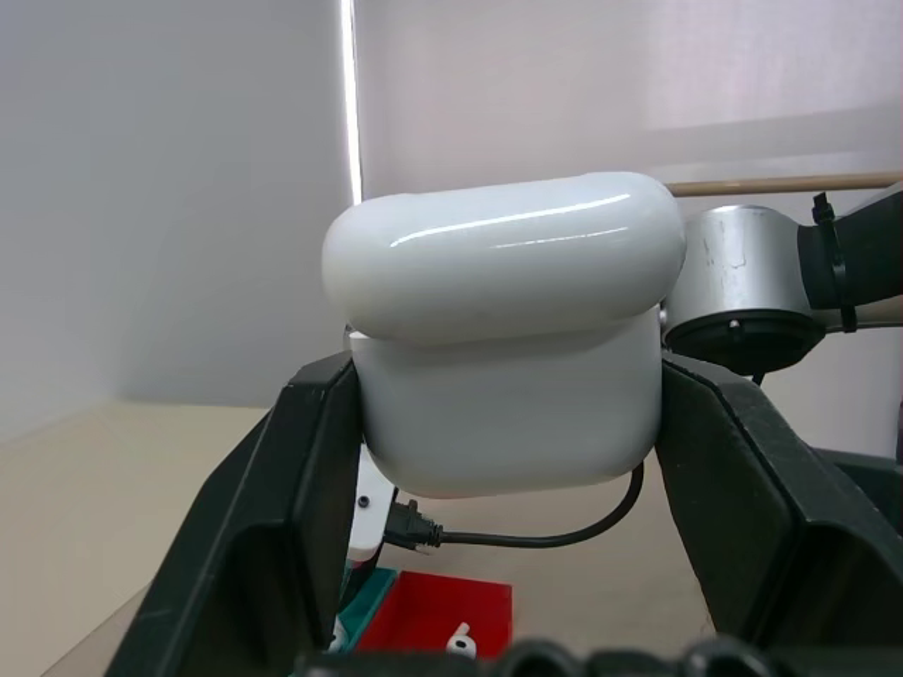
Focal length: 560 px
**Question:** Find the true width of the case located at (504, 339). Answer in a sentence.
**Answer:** I'd say 1.9 inches.

